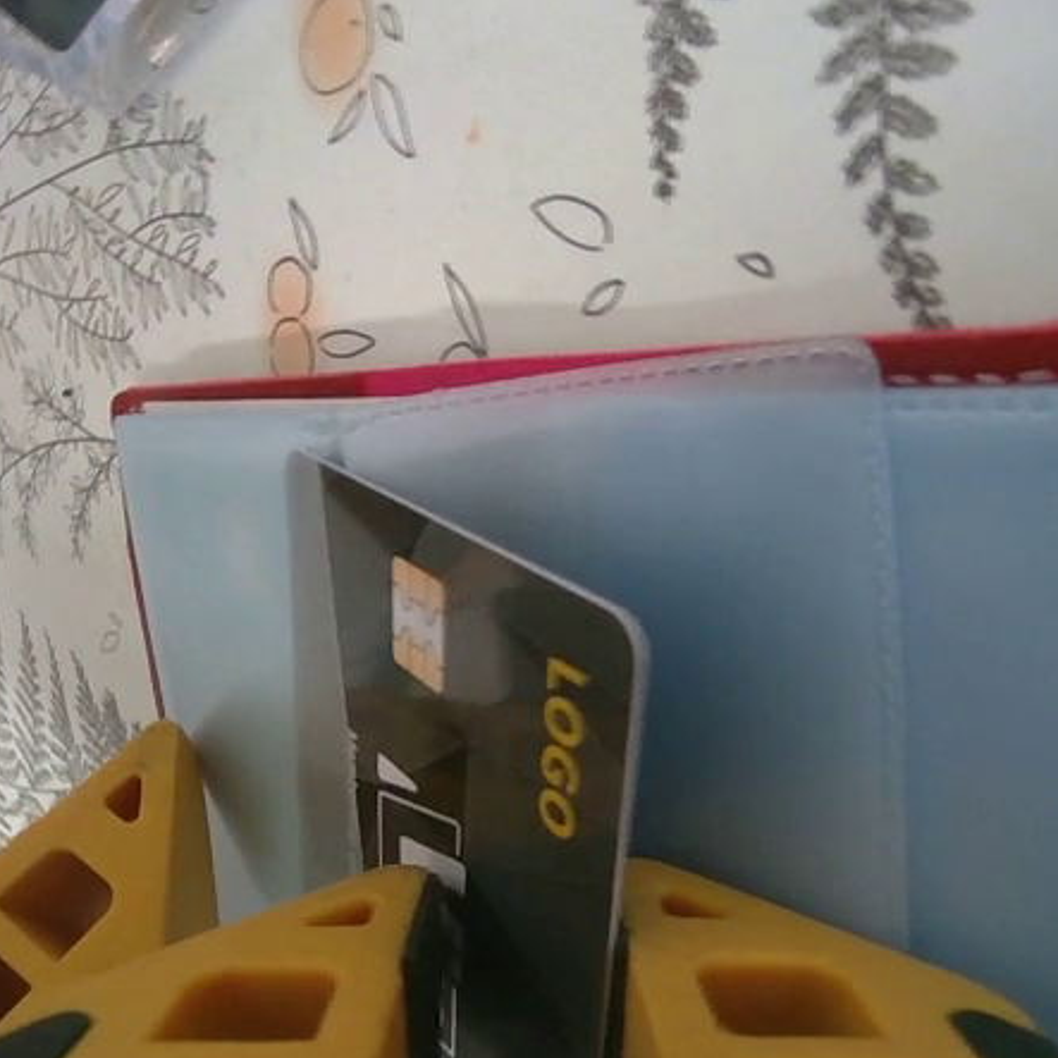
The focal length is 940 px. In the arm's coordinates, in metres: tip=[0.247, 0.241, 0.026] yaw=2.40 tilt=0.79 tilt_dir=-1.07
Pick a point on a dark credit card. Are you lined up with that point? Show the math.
Dark credit card: pixel (495, 681)
Spot straight below the gripper: (517, 909)
Gap right in the picture ≈ 0.003 m
Gap up in the picture ≈ 0.026 m
Picture right, in the arm's axes = (cos(yaw), sin(yaw)) = (cos(2.40), sin(2.40)) = (-0.737, 0.675)
Picture up, in the arm's axes = (-sin(yaw), cos(yaw)) = (-0.675, -0.737)
Move = gap right × picture right + gap up × picture up = 0.003 × (-0.737, 0.675) + 0.026 × (-0.675, -0.737) = (-0.020, -0.017) m
Target = tip + move = (0.247, 0.241) + (-0.020, -0.017) = (0.227, 0.224) m
Length of the move = √((-0.020)² + (-0.017)²) = 0.026 m
Lined up (within 0.02 m)? 0.026 ≥ 0.02, so no
